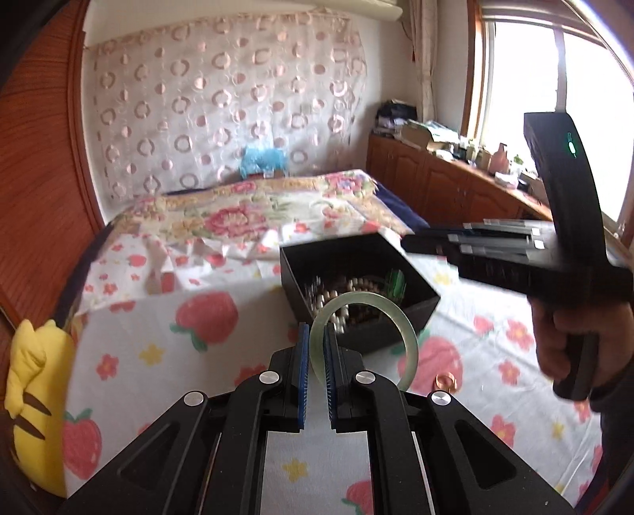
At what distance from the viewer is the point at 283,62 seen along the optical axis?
1373 millimetres

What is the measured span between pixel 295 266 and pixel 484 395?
25.6 cm

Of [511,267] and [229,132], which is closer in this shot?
[511,267]

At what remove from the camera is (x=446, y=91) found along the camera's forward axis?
142.0 cm

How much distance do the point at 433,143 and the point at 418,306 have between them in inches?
65.99

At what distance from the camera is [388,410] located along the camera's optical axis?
6.3 centimetres

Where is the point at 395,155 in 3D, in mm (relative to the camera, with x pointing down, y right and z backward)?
(-931, 643, -1774)

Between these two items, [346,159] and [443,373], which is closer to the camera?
[443,373]

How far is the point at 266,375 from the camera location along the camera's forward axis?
0.081m

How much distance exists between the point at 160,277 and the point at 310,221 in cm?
61.5

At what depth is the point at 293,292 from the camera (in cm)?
24.0

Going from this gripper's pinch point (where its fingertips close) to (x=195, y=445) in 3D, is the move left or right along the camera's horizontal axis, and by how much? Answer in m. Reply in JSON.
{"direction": "left", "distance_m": 0.033}

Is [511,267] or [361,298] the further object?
[361,298]

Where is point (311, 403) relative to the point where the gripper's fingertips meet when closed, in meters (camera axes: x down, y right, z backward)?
(0.080, -0.004, -0.058)

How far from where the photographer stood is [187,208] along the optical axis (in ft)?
3.498

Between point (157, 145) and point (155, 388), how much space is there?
1975 mm

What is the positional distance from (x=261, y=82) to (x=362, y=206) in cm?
133.8

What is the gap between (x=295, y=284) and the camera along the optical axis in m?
0.228

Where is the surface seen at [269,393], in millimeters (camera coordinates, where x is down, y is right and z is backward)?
(42, -16, -74)

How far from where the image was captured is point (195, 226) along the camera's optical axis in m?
0.944

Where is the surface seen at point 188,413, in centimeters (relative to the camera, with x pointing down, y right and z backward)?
(4.4, -4.0, -5.8)

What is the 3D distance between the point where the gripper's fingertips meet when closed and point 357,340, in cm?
7.8

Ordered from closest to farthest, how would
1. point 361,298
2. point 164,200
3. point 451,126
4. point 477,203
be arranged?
point 361,298 < point 164,200 < point 477,203 < point 451,126

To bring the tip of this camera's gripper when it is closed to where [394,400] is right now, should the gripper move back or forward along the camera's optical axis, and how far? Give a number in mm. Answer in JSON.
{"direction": "back", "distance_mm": 63}

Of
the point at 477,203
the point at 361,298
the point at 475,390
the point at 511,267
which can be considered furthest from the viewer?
the point at 477,203

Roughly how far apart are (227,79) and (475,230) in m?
1.983

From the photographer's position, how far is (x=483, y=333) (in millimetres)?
246
